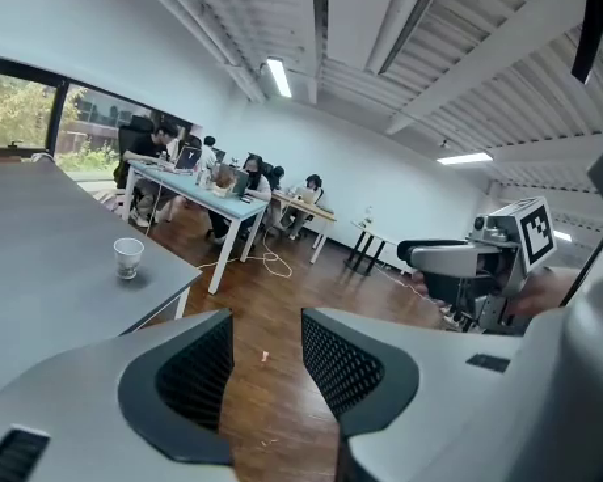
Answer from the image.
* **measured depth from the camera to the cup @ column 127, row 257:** 14 inches.
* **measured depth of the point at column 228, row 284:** 68 inches.
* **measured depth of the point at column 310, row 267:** 113 inches.
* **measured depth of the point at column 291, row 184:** 164 inches.
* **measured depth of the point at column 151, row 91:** 68 inches.
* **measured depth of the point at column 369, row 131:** 153 inches.
